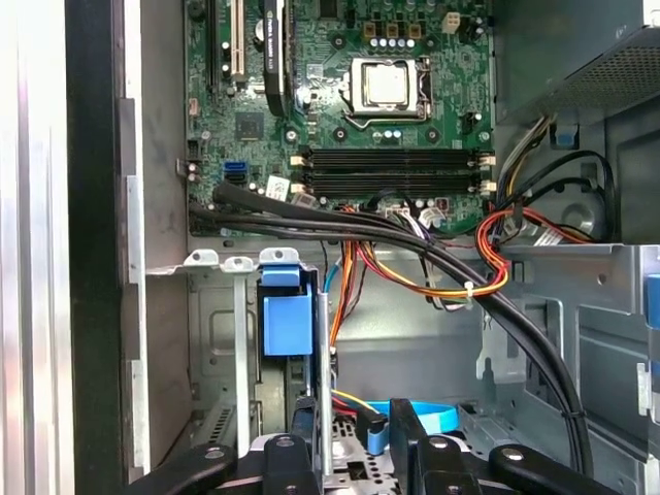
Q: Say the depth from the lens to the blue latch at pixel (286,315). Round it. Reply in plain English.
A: The distance between the lens and the blue latch at pixel (286,315) is 0.18m.
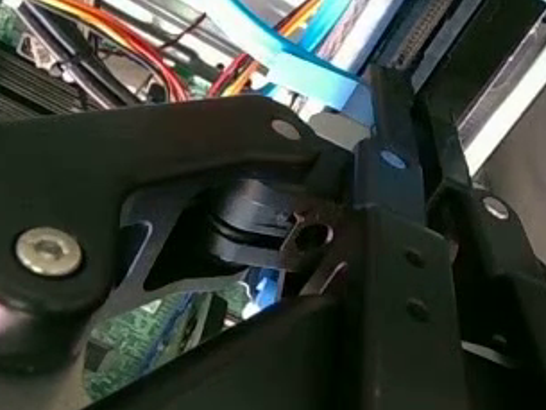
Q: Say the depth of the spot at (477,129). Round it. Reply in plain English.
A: The distance between the lens and the spot at (477,129) is 0.17m.
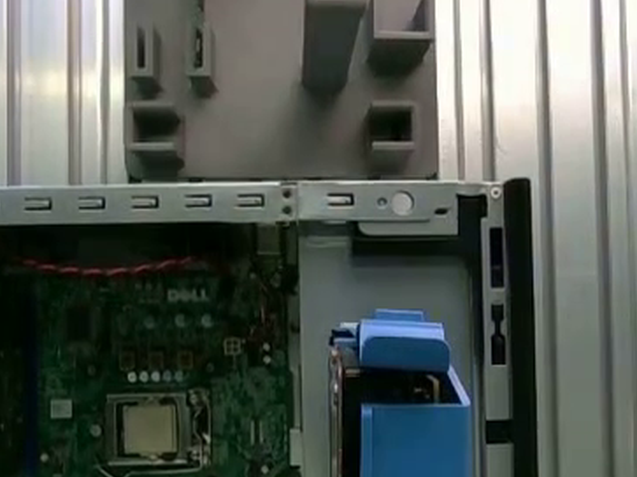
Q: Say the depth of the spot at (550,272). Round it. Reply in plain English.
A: The distance between the lens and the spot at (550,272) is 0.47m.
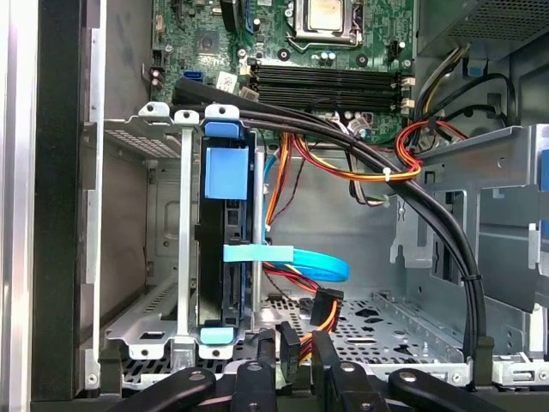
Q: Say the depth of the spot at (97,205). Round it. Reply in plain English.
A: The distance between the lens and the spot at (97,205) is 0.16m.
